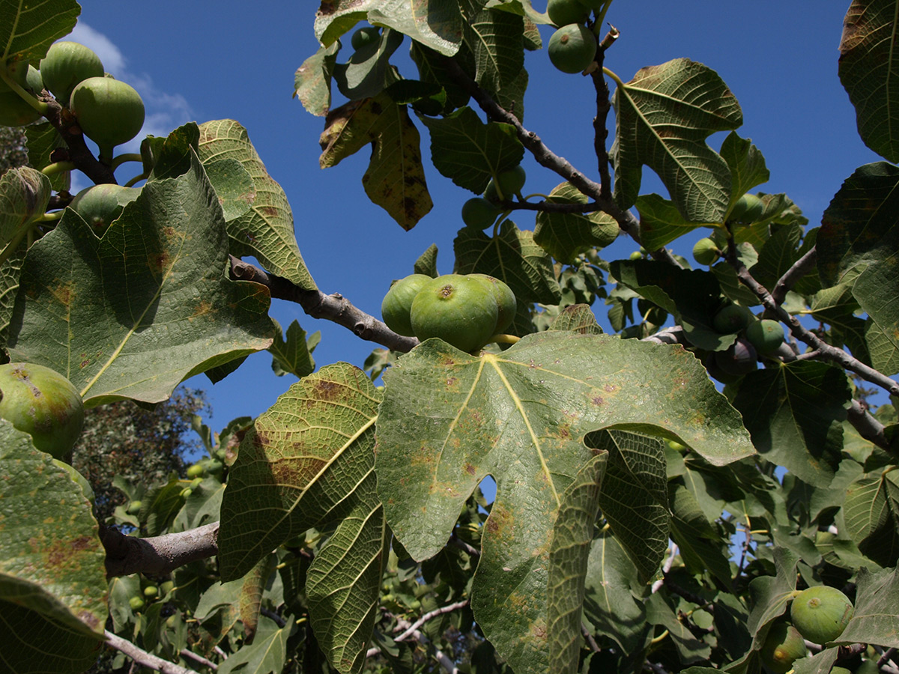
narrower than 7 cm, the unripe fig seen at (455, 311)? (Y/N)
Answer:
Y
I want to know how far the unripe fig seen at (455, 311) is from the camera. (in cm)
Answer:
32.6 cm
